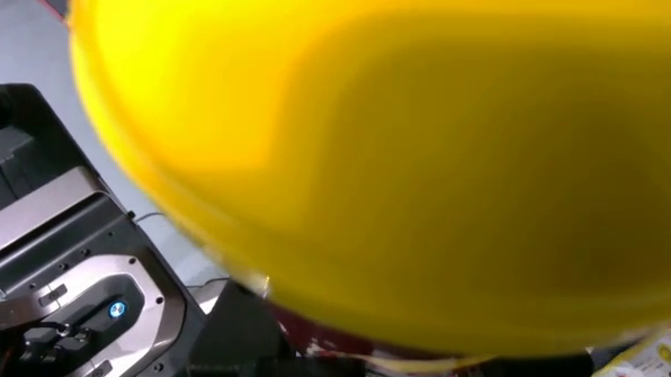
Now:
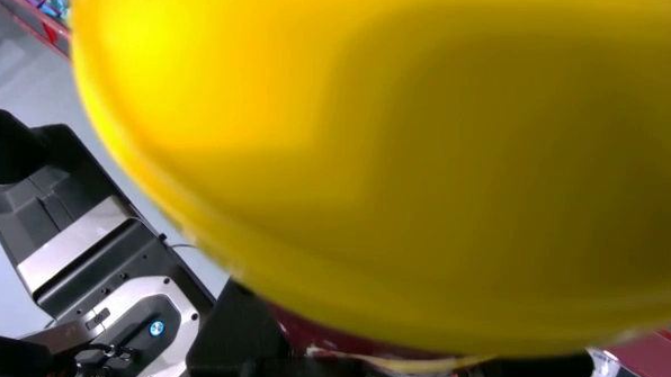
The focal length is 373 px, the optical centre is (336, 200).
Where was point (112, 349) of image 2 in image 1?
[66, 328]
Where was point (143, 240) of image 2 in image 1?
[110, 216]
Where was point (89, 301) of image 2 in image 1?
[45, 275]
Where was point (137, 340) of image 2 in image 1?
[95, 320]
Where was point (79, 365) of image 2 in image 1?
[28, 343]
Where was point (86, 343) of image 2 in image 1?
[37, 321]
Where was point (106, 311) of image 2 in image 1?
[63, 287]
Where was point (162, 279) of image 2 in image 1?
[127, 259]
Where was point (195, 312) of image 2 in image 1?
[160, 295]
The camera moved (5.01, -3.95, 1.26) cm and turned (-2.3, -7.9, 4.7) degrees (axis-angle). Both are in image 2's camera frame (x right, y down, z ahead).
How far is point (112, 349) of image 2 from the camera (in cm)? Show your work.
Match in image 1: (66, 328)
Lens distortion: small
Without the rotation = (66, 328) rotated by (2.3, 7.9, -4.7) degrees = (150, 320)
Disparity in x = 150 - 112 = 38 px
Pixels from centre = 150 - 336 = -186 px
Depth = (focal length · move right - pixels from centre · move ahead) / disparity = (373 · 5.01 - (-186) · 1.26) / 38 = (1868.73 - (-234.36)) / 38 = 2103.09 / 38 = 55.3 cm
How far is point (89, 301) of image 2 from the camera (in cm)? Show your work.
Match in image 1: (45, 275)
Lens distortion: small
Without the rotation = (45, 275) rotated by (2.3, 7.9, -4.7) degrees = (128, 273)
Disparity in x = 128 - 89 = 39 px
Pixels from centre = 128 - 336 = -208 px
Depth = (focal length · move right - pixels from centre · move ahead) / disparity = (373 · 5.01 - (-208) · 1.26) / 39 = (1868.73 - (-262.08)) / 39 = 2130.81 / 39 = 54.6 cm
